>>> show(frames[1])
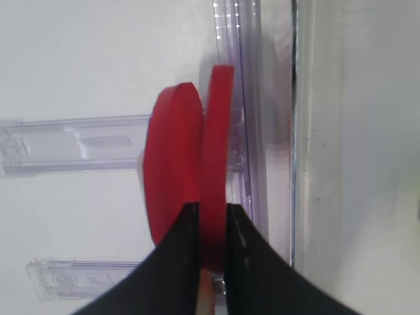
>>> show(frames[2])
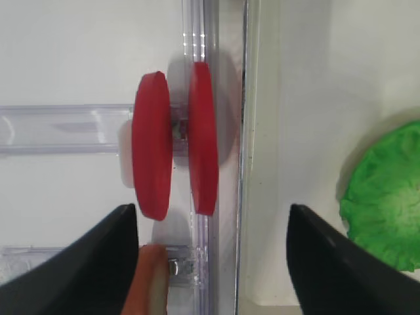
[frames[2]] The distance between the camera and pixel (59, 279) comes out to seven centimetres.
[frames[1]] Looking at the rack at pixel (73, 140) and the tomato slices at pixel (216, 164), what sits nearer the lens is the tomato slices.
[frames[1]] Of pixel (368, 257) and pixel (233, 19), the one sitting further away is pixel (368, 257).
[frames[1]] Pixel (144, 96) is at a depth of nineteen centimetres.
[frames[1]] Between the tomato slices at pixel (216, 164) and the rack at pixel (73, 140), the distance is fifteen centimetres.
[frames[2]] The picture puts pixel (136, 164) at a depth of fourteen centimetres.
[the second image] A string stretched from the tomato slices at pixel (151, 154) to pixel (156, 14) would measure ten centimetres.
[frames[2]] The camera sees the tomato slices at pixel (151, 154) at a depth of fourteen centimetres.
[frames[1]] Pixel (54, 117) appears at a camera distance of twenty centimetres.
